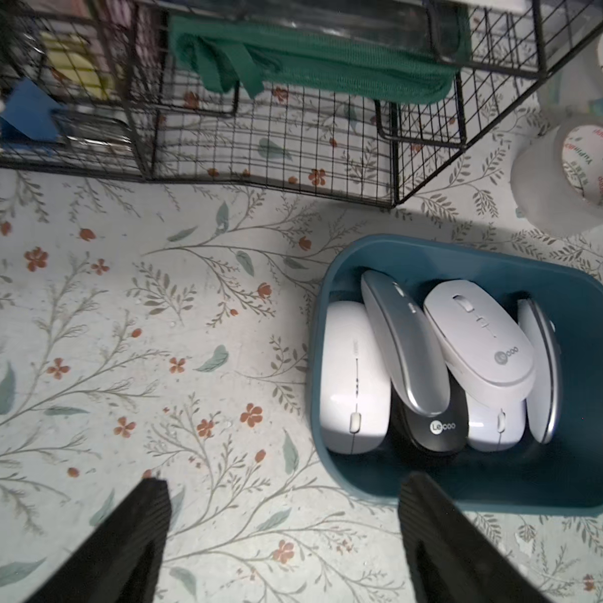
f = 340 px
| the white mouse at 356,382 side relative to gripper (left/right) | right |
| L/R of the black mouse at 426,438 w.r.t. gripper | right |
| side offset from the gripper to the dark teal storage box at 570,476 | 9 inches right |
